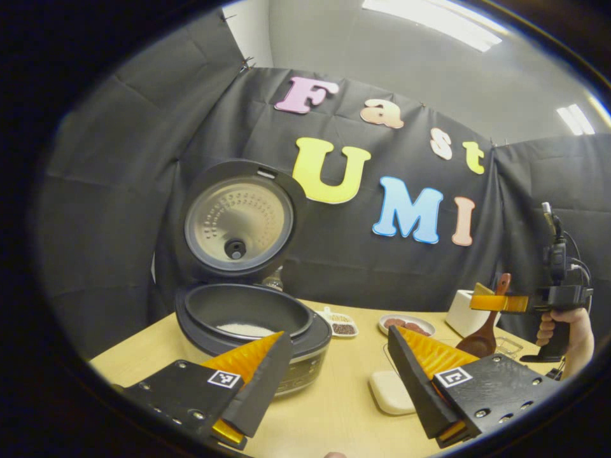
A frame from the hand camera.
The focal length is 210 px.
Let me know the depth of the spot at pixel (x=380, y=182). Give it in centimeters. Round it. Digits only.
89
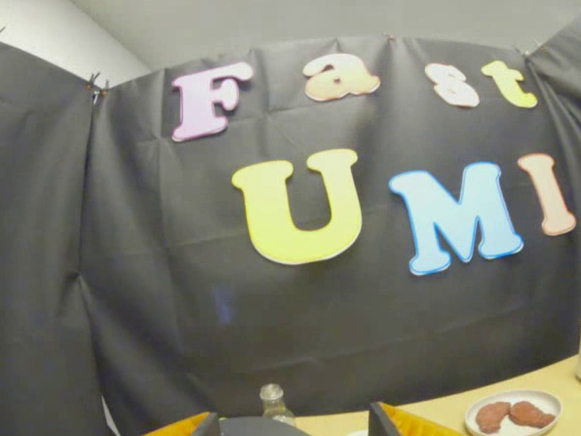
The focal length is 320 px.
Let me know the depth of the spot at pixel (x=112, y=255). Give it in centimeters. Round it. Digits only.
83
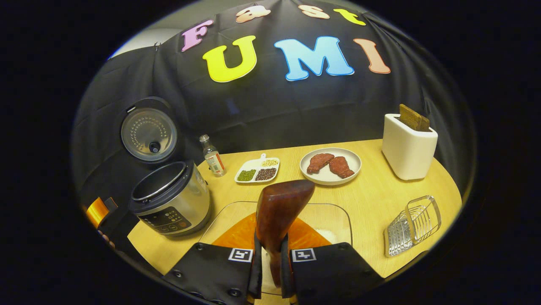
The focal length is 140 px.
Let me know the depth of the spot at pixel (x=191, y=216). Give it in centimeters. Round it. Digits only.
24
